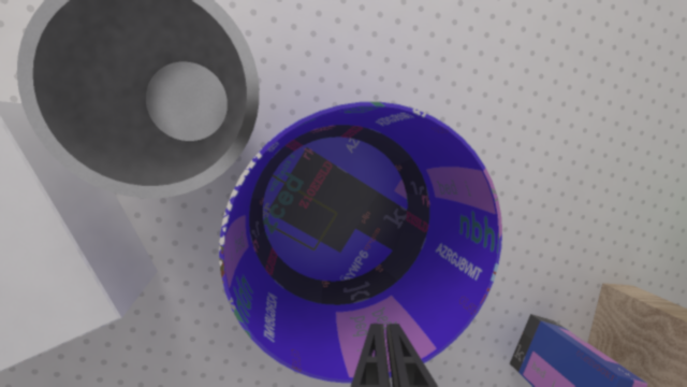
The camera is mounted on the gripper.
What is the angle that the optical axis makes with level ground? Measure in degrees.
75 degrees
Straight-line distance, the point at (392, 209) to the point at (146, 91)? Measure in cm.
13.8 centimetres
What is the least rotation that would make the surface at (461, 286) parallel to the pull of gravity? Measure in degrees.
2 degrees
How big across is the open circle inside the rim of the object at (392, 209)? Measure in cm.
10.5 centimetres
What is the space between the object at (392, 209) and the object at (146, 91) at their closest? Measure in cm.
0.4 centimetres
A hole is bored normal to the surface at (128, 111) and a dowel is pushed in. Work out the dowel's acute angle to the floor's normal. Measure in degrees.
78 degrees
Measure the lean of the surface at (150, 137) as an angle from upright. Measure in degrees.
12 degrees
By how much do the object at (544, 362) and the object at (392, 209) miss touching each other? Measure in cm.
9.4 centimetres
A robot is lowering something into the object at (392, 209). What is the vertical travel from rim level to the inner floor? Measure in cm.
7.0 centimetres
